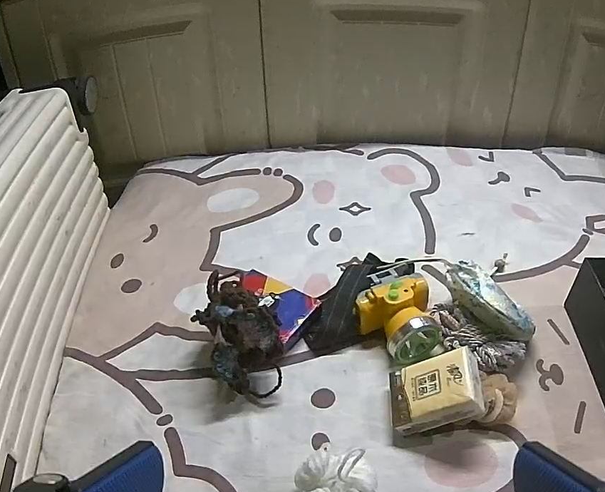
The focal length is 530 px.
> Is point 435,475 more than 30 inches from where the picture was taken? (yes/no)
no
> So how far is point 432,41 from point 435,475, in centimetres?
53.5
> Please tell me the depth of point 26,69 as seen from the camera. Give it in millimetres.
634
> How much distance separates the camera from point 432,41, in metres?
0.661
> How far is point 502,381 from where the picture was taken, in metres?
0.426
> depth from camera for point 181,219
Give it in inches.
25.3
